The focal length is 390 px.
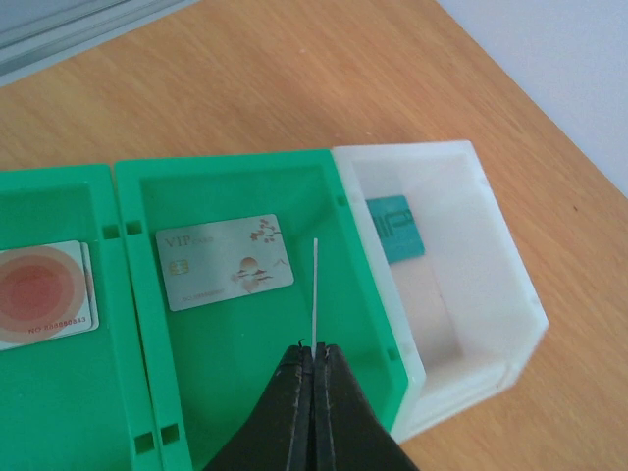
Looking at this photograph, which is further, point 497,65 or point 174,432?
point 497,65

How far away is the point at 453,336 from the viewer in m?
0.312

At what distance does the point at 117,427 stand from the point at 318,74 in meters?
0.317

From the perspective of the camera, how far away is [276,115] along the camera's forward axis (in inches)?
12.74

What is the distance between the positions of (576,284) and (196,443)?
1.280 feet

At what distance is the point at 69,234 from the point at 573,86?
0.538 metres

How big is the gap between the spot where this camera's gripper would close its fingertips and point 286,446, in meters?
0.040

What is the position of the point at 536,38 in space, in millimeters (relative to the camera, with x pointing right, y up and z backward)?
(264, 227, -445)

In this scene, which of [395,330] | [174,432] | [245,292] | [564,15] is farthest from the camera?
[564,15]

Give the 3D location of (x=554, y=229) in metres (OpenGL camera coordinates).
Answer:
(0.265, 0.004, -0.414)

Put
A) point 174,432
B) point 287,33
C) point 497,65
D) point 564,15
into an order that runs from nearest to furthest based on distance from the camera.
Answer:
point 174,432 → point 287,33 → point 564,15 → point 497,65

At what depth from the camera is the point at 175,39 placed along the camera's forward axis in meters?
0.313

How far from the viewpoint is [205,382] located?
232 millimetres

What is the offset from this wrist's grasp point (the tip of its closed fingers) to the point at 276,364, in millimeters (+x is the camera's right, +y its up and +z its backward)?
(-23, -53, -157)

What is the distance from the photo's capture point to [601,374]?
364mm

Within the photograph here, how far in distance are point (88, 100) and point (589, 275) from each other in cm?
49.6

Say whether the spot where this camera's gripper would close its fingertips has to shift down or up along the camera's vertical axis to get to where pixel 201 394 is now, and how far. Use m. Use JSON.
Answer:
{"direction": "down", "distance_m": 0.064}

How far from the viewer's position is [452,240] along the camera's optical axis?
30.4 centimetres

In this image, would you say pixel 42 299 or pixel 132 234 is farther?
pixel 42 299

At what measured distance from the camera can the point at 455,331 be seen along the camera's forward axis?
313 millimetres

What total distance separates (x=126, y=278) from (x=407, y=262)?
22.4 cm

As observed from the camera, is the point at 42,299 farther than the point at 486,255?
No

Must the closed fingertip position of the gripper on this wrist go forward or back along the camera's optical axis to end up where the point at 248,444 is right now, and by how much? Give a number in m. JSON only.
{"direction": "back", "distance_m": 0.041}

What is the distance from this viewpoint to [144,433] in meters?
0.147

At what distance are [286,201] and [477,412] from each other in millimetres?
222

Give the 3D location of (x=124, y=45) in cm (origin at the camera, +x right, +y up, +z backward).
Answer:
(-14.3, 14.4, -29.2)

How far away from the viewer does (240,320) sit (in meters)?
0.253
